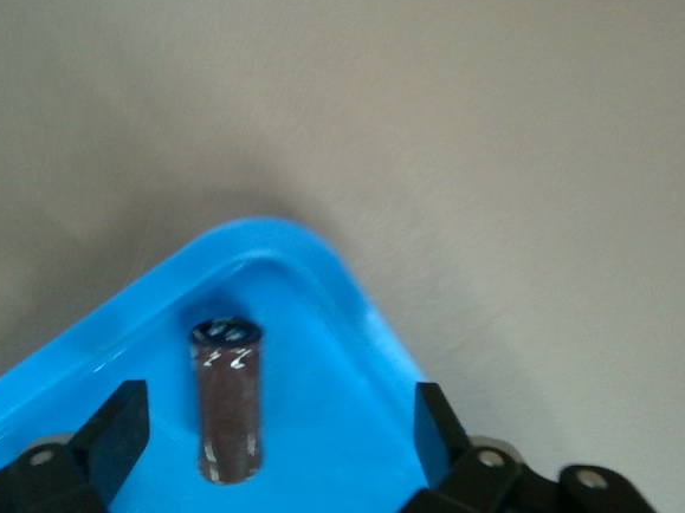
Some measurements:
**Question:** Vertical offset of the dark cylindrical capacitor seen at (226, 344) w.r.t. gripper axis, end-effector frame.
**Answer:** About 1 inch up.

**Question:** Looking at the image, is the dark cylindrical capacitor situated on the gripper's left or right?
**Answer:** Going by the photo, left.

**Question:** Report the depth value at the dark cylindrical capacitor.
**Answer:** About 6 inches.

